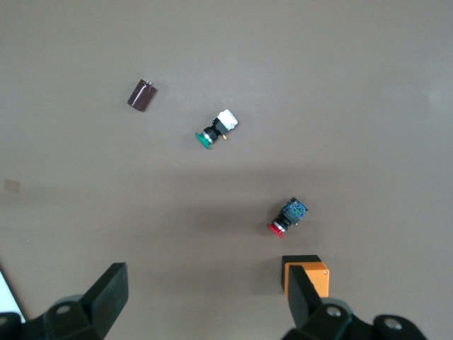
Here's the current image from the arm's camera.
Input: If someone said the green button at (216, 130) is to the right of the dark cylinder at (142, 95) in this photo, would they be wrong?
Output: No
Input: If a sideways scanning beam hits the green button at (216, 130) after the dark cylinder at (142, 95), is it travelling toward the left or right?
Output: Right
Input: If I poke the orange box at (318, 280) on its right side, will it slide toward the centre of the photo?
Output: Yes
